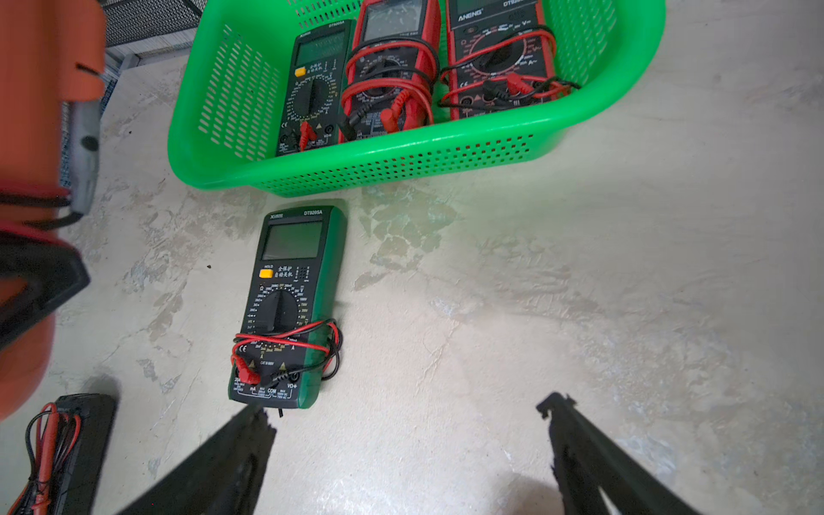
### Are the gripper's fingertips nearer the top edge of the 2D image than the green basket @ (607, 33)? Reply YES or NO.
NO

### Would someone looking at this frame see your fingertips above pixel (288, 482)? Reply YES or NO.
YES

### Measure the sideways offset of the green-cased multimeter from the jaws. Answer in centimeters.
10.4 centimetres left

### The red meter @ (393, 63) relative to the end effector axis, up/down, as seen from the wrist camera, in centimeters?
11.7 centimetres up

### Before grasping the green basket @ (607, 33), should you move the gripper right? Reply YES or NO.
YES

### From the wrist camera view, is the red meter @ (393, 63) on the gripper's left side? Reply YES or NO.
YES

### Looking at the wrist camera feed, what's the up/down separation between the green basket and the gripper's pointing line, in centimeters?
12.5 centimetres up

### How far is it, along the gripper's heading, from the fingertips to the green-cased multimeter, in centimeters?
18.2 centimetres

